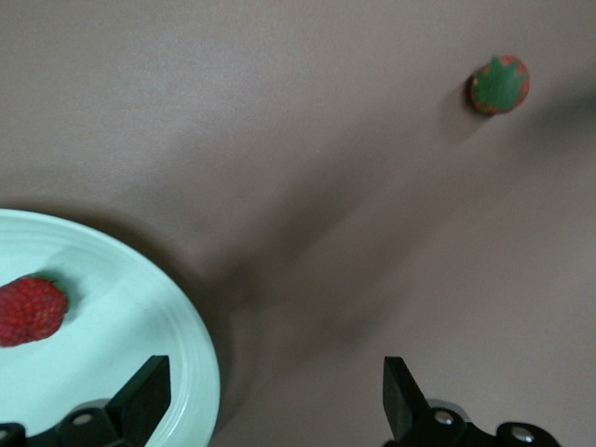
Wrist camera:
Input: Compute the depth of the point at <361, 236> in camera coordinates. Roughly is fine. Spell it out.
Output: Twenty-three centimetres.
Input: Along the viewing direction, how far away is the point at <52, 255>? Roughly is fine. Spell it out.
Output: Nineteen centimetres.
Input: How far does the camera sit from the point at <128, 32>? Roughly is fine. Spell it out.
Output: Eighteen centimetres.
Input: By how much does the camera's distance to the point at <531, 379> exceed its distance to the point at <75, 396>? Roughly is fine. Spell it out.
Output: Eight centimetres.
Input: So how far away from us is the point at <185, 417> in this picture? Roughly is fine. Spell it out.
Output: Twenty-one centimetres.
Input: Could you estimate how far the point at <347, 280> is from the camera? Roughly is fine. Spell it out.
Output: Twenty-three centimetres.
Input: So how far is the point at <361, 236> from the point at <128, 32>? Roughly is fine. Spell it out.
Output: Seventeen centimetres.
